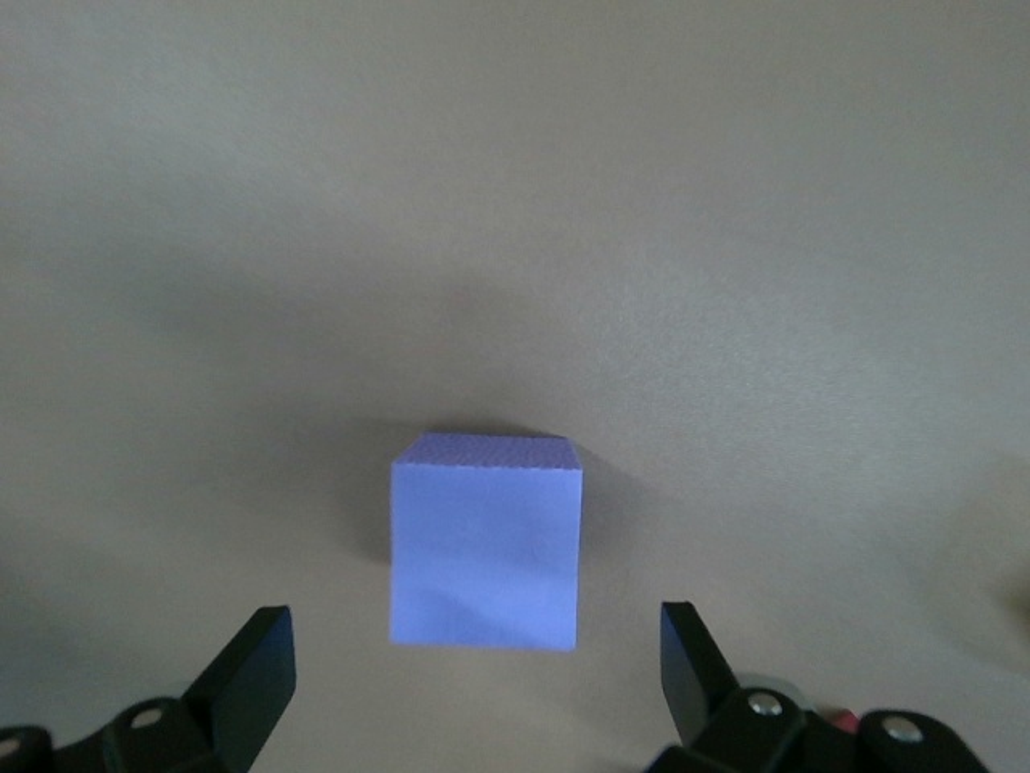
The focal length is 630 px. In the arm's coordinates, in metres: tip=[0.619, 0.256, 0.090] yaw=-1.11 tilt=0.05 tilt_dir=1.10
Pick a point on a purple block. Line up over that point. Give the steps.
Purple block: pixel (485, 503)
Spot straight below the gripper: (485, 574)
Gap right in the picture ≈ 0.000 m
Gap up in the picture ≈ 0.022 m
Picture right, in the arm's axes = (cos(yaw), sin(yaw)) = (cos(-1.11), sin(-1.11)) = (0.445, -0.896)
Picture up, in the arm's axes = (-sin(yaw), cos(yaw)) = (0.896, 0.445)
Move = gap right × picture right + gap up × picture up = 0.000 × (0.445, -0.896) + 0.022 × (0.896, 0.445) = (0.020, 0.010) m
New position = tip + move = (0.619, 0.256) + (0.020, 0.010) = (0.639, 0.266) m
Length of the move = √(0.020² + 0.010²) = 0.022 m
Lined up already (within 0.02 m)? 0.022 ≥ 0.02, so no
